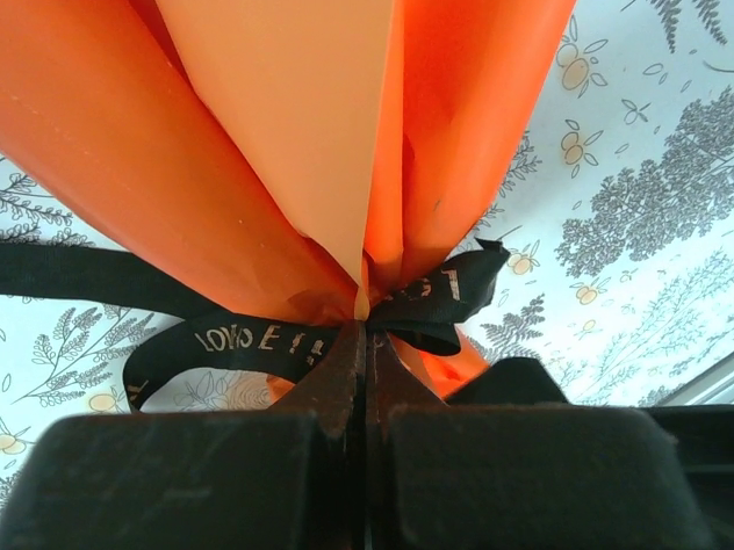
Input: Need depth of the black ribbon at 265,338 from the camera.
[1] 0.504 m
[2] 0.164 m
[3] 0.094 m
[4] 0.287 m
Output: 2
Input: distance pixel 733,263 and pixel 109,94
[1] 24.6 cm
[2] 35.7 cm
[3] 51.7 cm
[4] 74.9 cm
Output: 2
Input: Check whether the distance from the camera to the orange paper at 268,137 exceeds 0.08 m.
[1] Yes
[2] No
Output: 1
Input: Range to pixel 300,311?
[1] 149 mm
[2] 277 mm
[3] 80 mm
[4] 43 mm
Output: 1
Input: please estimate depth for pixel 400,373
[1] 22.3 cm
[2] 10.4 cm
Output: 2
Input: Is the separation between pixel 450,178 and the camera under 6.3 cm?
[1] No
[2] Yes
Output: 1
